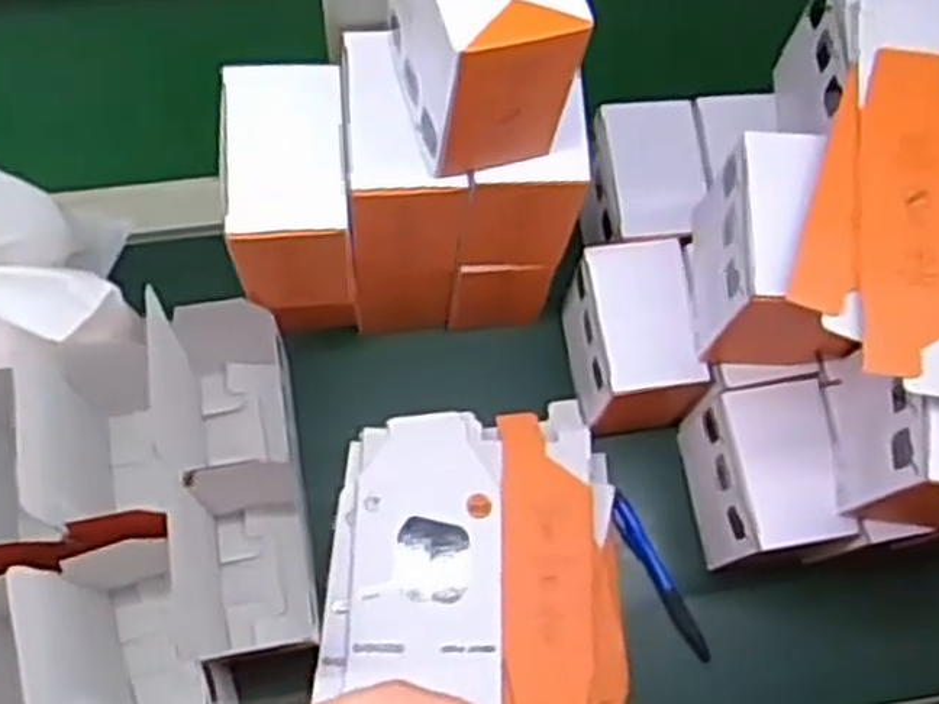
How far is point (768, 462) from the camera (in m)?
0.645
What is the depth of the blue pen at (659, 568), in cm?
70.3
